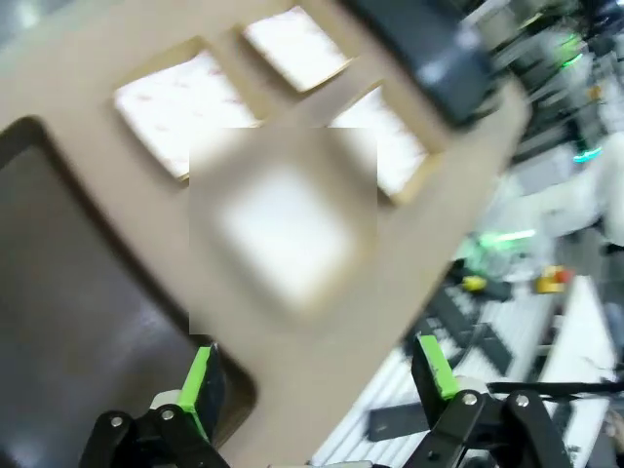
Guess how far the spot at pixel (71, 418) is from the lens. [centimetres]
Approx. 25.2 centimetres
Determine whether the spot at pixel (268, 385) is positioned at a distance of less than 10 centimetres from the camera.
No
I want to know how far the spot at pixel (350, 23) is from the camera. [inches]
Approx. 20.1 inches
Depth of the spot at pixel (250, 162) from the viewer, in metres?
Approx. 0.392 metres
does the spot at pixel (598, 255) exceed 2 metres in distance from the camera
Yes
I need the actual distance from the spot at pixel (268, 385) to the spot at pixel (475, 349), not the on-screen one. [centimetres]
Approx. 53.4 centimetres
